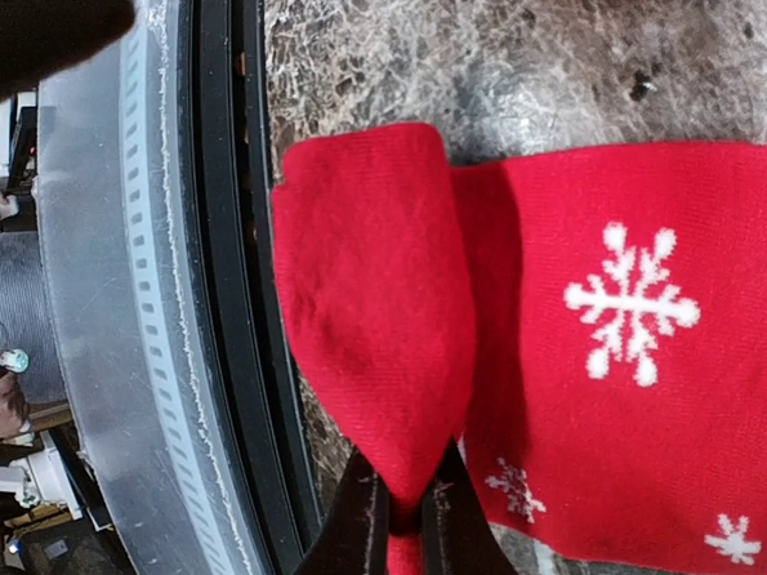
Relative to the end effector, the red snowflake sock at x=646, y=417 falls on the right.
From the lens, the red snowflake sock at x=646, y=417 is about 2.4 inches away.
